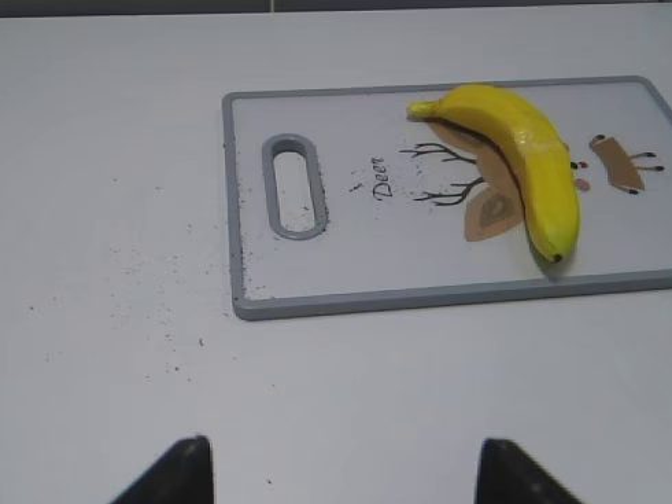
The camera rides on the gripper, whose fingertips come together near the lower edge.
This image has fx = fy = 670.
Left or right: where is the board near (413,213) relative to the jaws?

Right.

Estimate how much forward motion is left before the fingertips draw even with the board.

Around 14.2 in.

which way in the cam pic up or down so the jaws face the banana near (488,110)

Up.

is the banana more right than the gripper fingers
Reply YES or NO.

YES.

